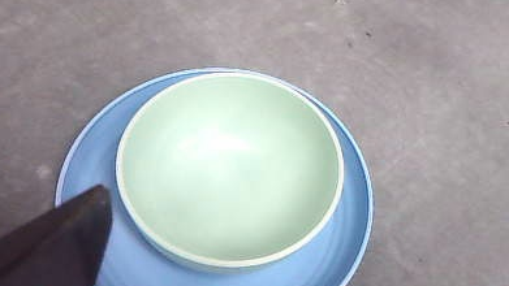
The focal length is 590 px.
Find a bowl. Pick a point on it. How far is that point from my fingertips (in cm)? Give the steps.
Where the fingertips would meet: pixel (337, 198), depth ≈ 12.3 cm
Bowl: pixel (229, 165), depth ≈ 41.4 cm
Ahead = object depth − fingertip depth = 41.4 − 12.3 = 29.1 cm
Right of the fingertips ≈ -7.3 cm
Down from the fingertips ≈ 4.7 cm
Distance = √(ahead² + right² + down²) = √(29.1² + (-7.3)² + 4.7²) = 30.4 cm
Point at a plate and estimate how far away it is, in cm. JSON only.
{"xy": [349, 229], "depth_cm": 38.1}
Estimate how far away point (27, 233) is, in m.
0.099
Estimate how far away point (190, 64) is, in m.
0.483
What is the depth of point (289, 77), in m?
0.494
